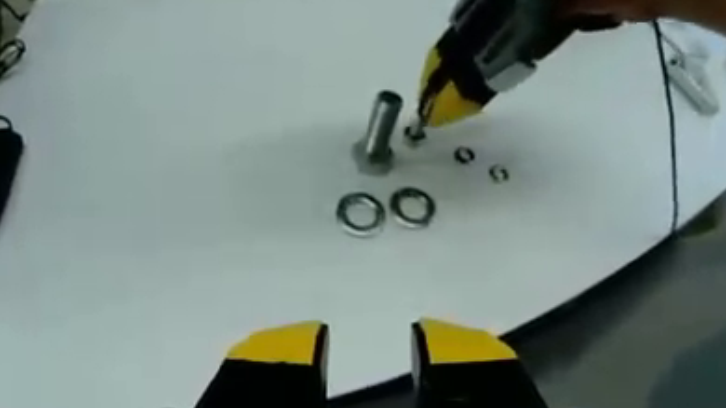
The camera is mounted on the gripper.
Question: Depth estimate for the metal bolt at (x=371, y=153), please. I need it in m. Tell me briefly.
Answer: It's roughly 0.312 meters from the lens.

